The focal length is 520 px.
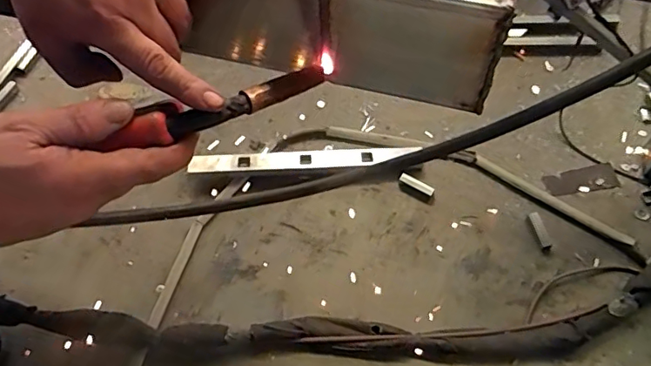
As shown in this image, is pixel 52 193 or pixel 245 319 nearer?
pixel 52 193

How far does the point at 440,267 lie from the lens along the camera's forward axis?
3.436 ft

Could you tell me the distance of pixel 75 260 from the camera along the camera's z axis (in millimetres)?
1073

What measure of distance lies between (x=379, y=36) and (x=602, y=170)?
0.973m

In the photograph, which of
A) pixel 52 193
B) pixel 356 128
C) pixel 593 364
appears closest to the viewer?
pixel 52 193

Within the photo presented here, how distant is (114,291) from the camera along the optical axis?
1041 millimetres

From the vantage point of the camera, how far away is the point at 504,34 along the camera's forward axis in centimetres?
32.6

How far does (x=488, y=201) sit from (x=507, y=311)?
0.773ft

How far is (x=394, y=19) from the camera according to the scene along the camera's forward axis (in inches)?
13.38

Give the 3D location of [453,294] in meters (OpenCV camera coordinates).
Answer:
(0.253, 0.219, 1.018)

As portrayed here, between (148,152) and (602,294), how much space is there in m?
0.960

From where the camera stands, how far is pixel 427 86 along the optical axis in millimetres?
382

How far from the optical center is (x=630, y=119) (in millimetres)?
1184

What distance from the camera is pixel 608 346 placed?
96.0 centimetres

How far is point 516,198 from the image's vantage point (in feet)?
3.622

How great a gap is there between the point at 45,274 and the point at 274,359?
1.649ft

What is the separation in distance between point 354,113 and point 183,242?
49.5 centimetres

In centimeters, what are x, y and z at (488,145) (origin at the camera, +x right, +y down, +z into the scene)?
(36.6, -8.5, 115.6)

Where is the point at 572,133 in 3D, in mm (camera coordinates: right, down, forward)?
(562, -112, 1176)

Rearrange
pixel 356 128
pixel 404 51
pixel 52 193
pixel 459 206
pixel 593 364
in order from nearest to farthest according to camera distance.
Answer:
pixel 52 193, pixel 404 51, pixel 593 364, pixel 459 206, pixel 356 128

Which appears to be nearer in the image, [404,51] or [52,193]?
[52,193]

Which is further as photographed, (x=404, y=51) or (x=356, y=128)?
(x=356, y=128)

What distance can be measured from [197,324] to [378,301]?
35.0 cm
